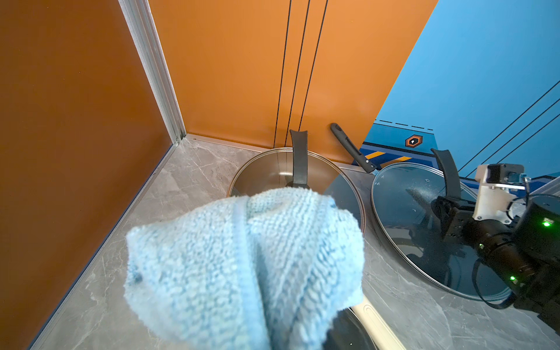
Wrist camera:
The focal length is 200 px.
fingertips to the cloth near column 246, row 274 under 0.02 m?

Nope.

